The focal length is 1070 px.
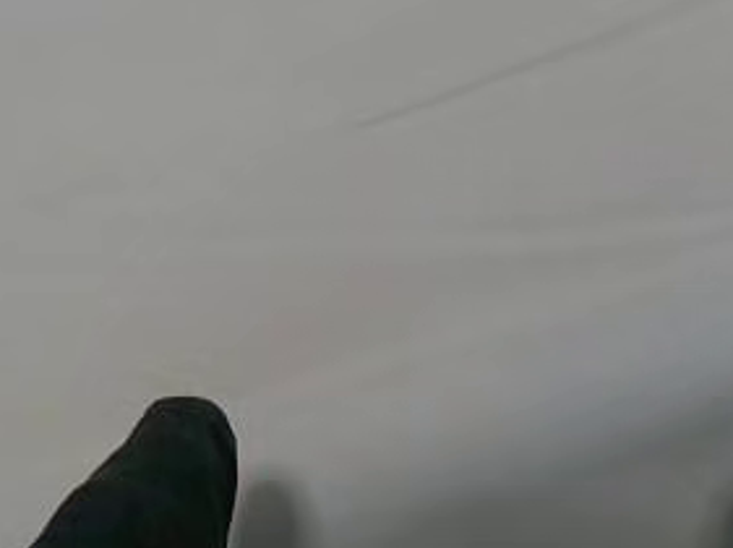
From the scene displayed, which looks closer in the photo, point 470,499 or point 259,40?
point 470,499

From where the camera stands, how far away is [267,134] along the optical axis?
0.20 metres

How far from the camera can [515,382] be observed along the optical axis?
173 mm

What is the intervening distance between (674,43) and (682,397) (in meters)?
0.07

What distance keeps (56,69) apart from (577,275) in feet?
0.37

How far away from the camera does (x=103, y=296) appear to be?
0.615ft

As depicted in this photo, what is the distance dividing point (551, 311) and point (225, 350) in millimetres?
55

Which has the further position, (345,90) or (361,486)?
(345,90)

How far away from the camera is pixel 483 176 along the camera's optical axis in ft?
0.61

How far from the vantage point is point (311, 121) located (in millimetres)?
199

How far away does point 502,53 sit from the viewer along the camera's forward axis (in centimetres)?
19.9

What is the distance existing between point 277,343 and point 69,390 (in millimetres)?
35

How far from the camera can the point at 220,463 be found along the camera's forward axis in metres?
0.10

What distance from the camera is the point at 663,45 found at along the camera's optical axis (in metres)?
0.19

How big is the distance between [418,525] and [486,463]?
0.02 m

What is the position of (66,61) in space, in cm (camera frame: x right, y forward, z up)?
(-6.0, 21.5, 4.2)

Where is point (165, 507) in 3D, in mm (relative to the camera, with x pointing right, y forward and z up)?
(-16, 87, -19)

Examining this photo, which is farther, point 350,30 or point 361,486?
point 350,30

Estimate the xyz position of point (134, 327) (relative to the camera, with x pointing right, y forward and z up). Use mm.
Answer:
(-39, 183, -9)

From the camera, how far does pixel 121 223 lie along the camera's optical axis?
0.19 metres

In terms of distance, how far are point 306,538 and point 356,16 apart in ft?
0.33
